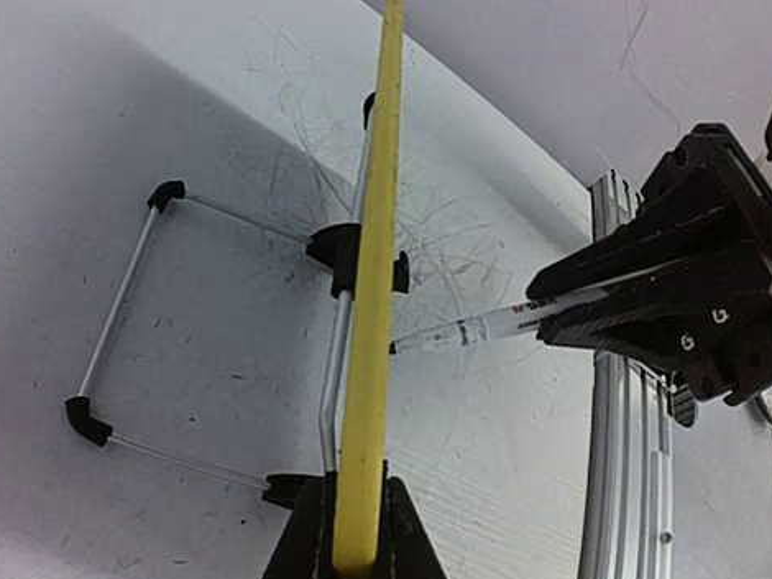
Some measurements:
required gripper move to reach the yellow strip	right by 0.001 m / up by 0.034 m / forward by 0.004 m
